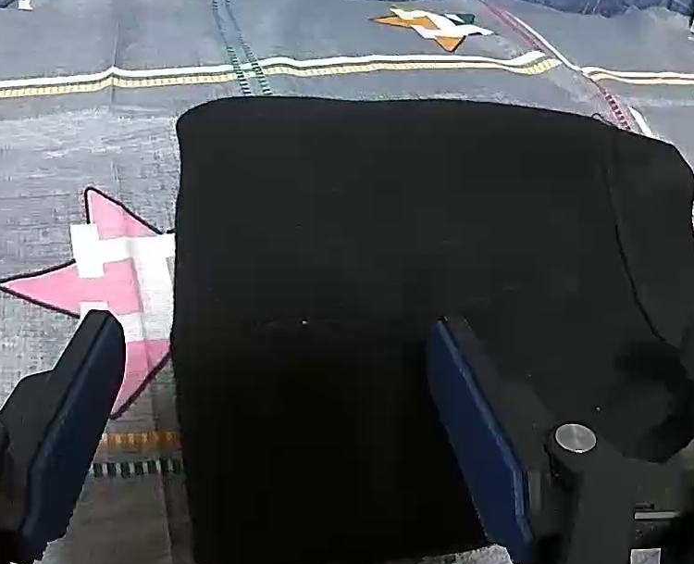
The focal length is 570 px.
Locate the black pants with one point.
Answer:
[429, 306]

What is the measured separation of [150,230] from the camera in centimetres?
20.8

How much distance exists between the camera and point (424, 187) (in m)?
0.18

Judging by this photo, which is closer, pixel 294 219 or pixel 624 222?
pixel 294 219

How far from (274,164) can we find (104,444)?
0.338 feet

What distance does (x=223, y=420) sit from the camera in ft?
0.44

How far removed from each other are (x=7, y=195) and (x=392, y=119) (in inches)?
6.15

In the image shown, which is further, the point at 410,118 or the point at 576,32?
the point at 576,32

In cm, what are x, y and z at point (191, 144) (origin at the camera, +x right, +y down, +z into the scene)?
(-5.2, -4.5, 18.0)

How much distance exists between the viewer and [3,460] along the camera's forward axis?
0.07 m

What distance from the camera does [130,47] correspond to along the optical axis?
0.28 metres

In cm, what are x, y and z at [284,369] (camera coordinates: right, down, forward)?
(-1.5, 2.2, 14.2)

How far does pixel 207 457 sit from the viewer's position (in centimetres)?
13.2

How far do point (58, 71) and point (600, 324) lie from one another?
279 millimetres

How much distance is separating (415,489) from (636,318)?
92 mm

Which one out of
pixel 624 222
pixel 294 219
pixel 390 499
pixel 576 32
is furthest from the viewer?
pixel 576 32

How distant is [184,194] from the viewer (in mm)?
171

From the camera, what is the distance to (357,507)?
13.3 centimetres
